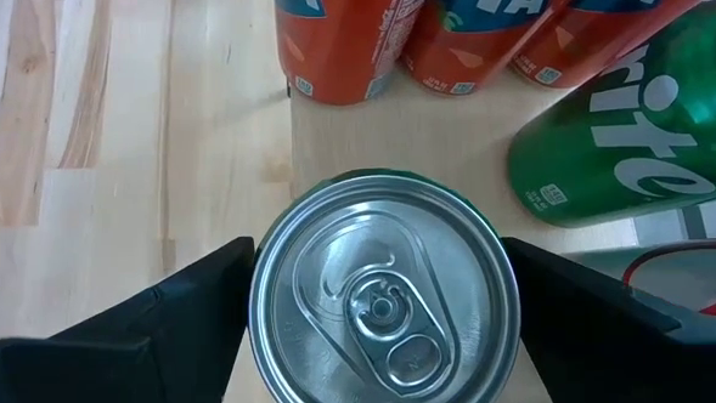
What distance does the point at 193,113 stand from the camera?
35.5cm

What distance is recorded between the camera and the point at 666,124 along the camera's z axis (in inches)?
4.97

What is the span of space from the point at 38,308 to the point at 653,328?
0.390 meters

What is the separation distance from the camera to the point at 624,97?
14.0 centimetres

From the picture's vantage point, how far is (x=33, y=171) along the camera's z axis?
32.4cm

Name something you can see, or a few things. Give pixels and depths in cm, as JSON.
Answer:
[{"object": "silver-topped green can", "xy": [381, 298], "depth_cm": 8.8}]

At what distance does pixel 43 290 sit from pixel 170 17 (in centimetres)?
26.7

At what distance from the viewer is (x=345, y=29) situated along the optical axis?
14.7 cm

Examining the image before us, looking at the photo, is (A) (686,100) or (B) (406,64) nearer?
(A) (686,100)

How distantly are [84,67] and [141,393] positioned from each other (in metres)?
0.395

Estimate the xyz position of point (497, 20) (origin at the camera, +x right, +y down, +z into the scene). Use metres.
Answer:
(0.056, -0.073, 0.157)

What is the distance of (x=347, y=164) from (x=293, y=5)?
8.8 centimetres

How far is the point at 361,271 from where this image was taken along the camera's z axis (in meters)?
0.088

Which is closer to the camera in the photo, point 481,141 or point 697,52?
point 697,52

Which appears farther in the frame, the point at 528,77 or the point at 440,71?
the point at 528,77

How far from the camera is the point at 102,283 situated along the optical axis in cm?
31.5

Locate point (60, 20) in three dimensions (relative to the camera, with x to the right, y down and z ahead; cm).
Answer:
(-27.9, -17.0, 35.5)

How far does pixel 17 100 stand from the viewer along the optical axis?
1.097ft
